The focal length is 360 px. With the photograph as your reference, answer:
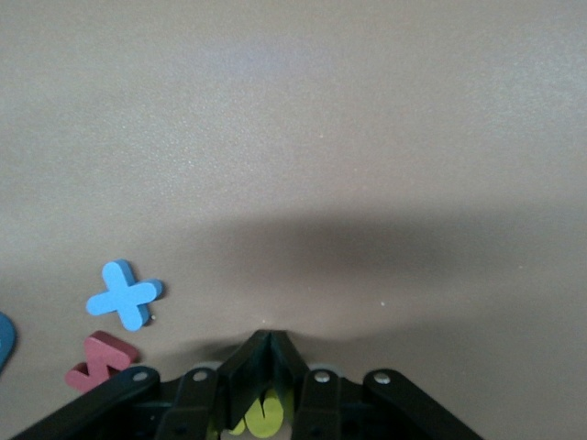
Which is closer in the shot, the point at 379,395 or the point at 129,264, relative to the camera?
the point at 379,395

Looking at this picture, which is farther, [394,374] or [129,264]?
[129,264]

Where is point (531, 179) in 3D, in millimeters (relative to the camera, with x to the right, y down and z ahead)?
(100, -18, 150)

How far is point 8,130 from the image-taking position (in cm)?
14.9

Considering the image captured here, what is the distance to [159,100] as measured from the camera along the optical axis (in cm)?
14.8

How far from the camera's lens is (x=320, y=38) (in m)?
0.15

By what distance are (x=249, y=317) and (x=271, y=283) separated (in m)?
0.02

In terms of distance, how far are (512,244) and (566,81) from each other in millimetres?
71

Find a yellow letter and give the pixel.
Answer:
(261, 409)

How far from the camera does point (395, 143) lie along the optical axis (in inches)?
5.86

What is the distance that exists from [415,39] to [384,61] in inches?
0.62

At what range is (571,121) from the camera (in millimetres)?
148

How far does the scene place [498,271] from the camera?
0.15 meters

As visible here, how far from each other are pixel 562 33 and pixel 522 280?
0.343ft

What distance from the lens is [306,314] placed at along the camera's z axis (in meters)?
0.15

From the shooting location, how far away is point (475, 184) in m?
0.15

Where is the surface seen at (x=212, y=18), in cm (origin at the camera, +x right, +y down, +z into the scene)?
(-3.5, -8.4, 14.6)

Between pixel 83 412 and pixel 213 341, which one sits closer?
pixel 83 412
